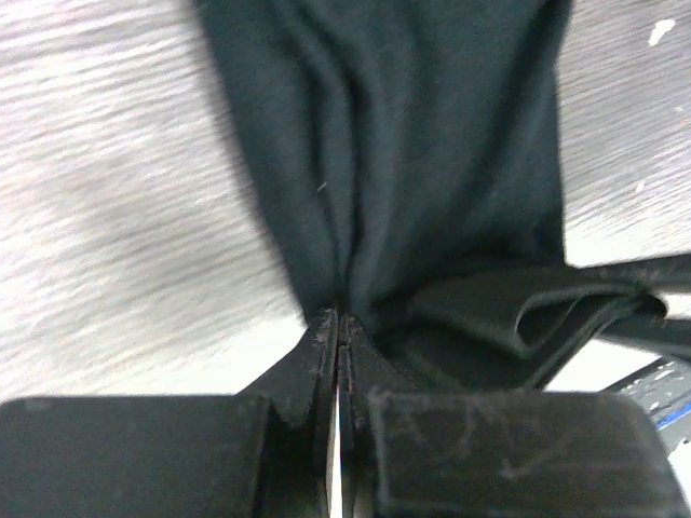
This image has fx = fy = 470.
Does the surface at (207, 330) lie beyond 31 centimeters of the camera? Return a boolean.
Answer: False
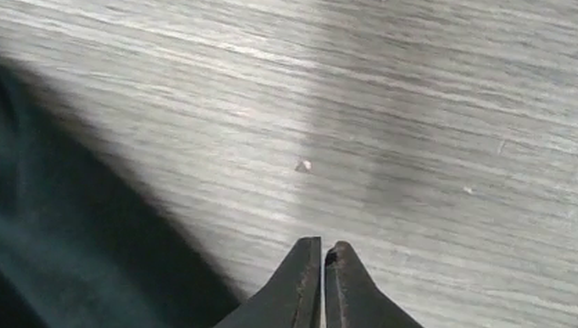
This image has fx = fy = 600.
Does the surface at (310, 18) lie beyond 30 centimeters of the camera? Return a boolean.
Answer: False
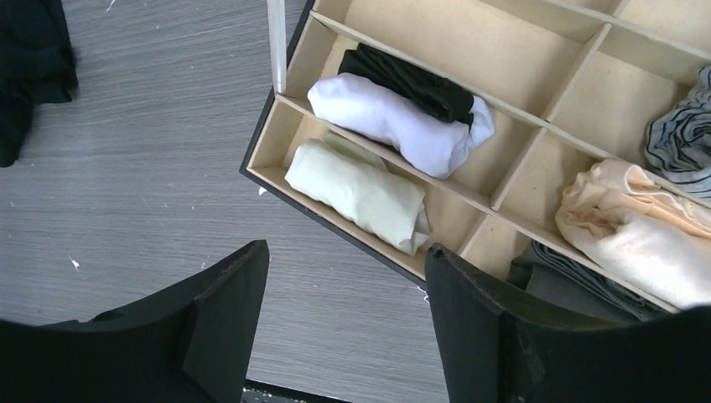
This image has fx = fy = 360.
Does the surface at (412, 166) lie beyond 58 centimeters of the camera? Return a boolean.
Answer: False
